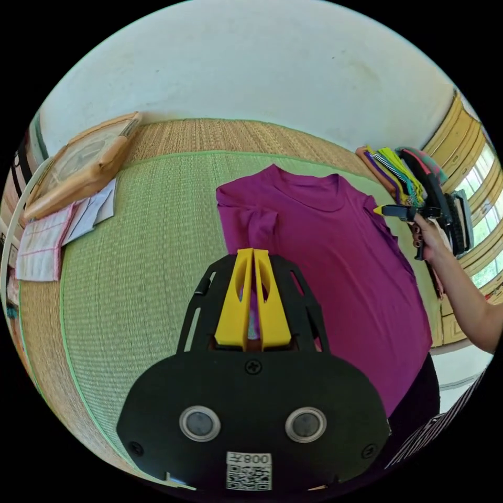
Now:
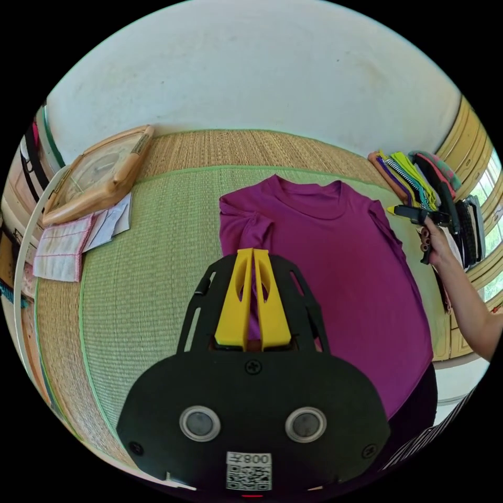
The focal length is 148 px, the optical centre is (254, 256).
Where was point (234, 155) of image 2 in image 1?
[228, 142]
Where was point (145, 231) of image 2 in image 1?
[131, 217]
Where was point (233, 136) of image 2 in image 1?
[225, 125]
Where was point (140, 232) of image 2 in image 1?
[125, 219]
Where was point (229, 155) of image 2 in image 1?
[222, 141]
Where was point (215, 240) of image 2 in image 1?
[212, 224]
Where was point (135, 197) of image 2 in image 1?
[121, 182]
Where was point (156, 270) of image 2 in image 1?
[145, 259]
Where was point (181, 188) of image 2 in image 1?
[172, 171]
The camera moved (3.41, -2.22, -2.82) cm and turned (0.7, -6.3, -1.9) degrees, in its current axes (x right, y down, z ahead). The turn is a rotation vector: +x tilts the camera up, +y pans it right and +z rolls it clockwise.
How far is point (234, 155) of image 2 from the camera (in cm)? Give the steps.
Same point in image 1: (228, 142)
Lens distortion: too large to triangulate
Depth: about 39.6 cm
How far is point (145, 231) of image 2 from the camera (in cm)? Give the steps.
Same point in image 1: (131, 217)
Lens distortion: too large to triangulate
Depth: about 25.9 cm
